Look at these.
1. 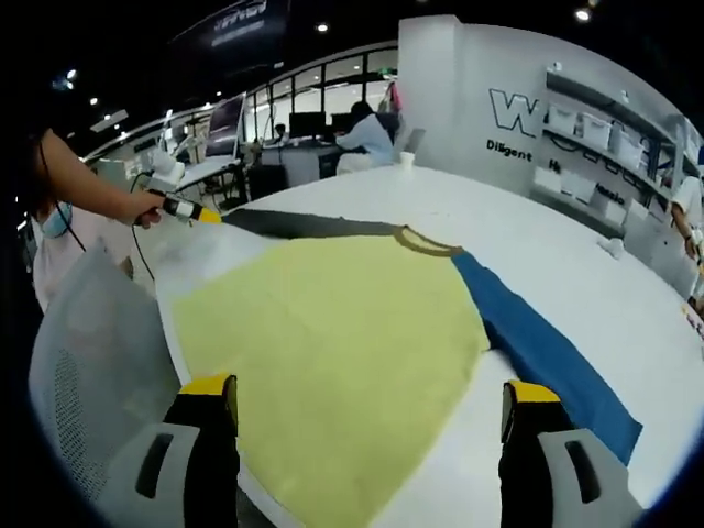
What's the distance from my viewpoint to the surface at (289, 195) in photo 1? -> 0.66m
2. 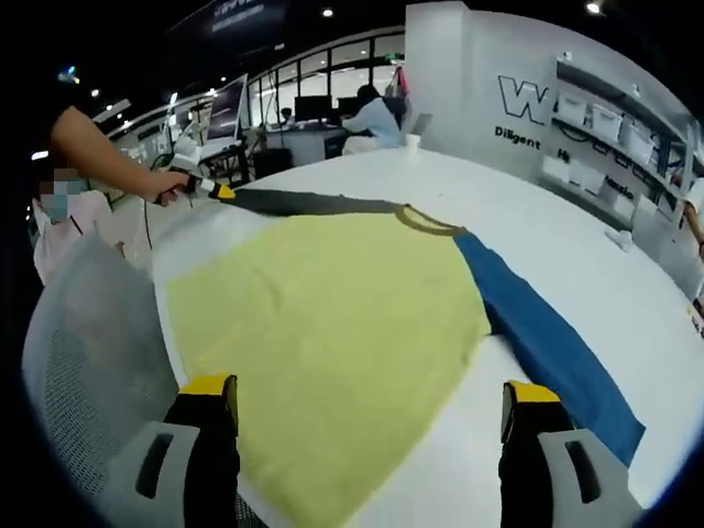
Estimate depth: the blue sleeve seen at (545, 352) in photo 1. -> 0.21m
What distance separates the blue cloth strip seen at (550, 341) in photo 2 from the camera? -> 0.20m
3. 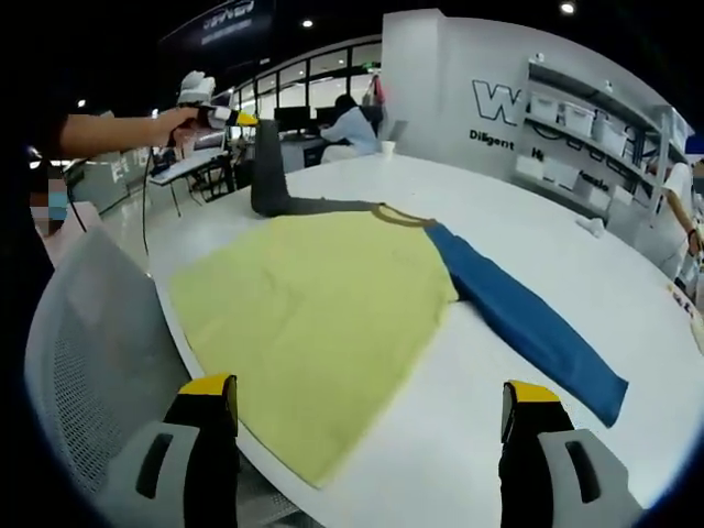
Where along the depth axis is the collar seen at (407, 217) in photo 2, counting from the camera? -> 0.40m
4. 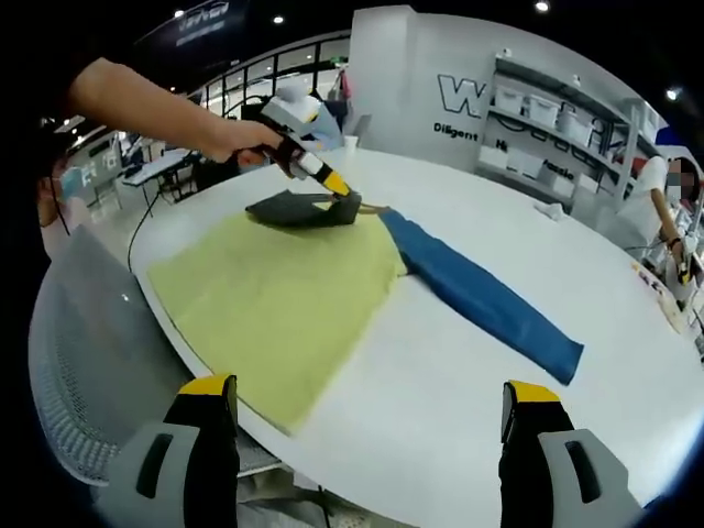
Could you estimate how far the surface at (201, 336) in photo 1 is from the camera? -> 0.23m
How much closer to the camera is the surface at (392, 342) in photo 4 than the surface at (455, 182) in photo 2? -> 0.37m
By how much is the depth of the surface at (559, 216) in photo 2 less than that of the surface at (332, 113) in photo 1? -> 3.03m
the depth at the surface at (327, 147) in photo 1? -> 2.02m
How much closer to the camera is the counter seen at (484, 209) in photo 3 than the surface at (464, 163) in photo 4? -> 1.77m
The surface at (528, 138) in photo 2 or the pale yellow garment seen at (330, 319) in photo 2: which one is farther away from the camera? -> the surface at (528, 138) in photo 2
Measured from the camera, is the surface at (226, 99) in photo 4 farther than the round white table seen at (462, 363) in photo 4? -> yes
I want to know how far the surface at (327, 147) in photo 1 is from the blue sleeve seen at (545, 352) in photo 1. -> 2.32m
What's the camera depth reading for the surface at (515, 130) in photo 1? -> 1.75m
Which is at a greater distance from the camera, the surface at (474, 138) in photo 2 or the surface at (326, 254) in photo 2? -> the surface at (474, 138) in photo 2
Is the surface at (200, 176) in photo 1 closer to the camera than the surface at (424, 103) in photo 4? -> yes
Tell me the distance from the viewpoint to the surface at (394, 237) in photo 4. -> 0.39m
